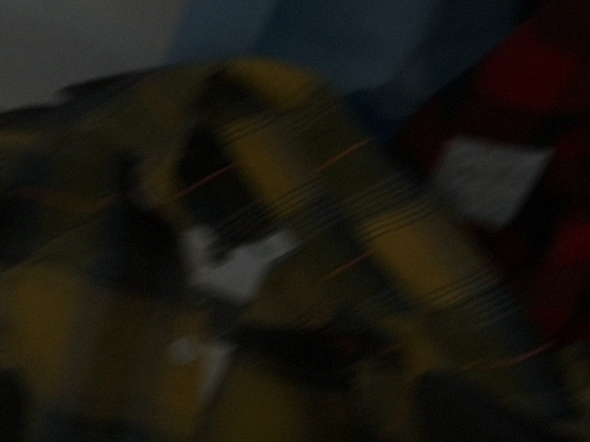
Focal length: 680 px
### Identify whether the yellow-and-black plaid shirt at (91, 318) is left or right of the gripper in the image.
left

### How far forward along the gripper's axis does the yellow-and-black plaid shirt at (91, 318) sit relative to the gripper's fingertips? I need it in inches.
4.2

